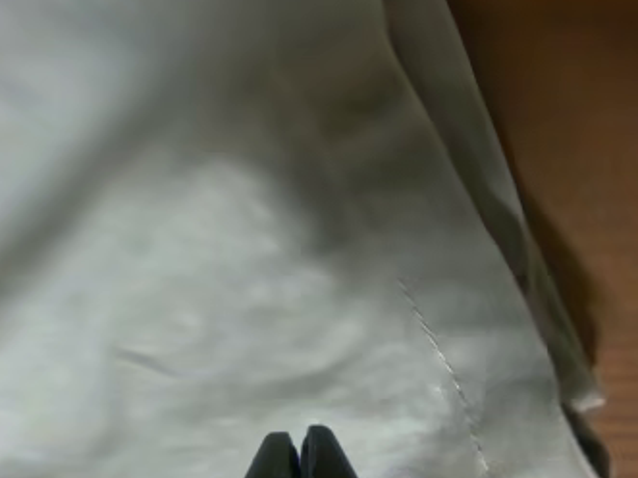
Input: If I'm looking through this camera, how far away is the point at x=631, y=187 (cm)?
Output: Approx. 12.6cm
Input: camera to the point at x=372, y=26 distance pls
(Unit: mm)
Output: Approx. 118mm
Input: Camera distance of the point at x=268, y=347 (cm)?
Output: Approx. 14.1cm
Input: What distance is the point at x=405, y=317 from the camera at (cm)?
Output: Approx. 13.7cm
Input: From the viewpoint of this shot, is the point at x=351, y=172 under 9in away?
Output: Yes
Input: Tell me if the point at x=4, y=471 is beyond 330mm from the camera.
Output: No
